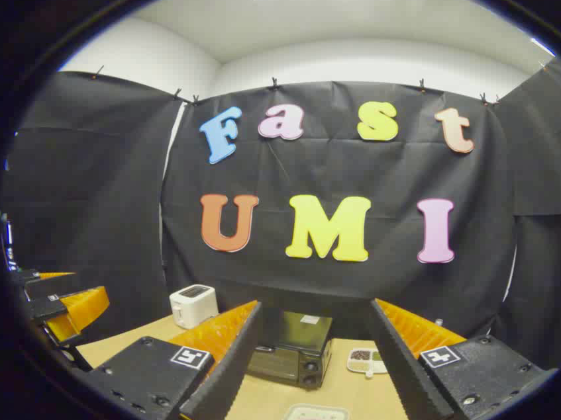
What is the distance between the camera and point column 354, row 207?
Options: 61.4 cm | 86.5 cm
86.5 cm
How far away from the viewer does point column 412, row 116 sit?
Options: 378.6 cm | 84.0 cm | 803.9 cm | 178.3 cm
84.0 cm
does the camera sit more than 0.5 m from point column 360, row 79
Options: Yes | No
Yes
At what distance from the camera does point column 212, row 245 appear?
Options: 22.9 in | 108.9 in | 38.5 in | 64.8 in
38.5 in
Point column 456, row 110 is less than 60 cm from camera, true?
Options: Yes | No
No
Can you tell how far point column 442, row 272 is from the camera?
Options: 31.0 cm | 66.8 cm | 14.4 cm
66.8 cm
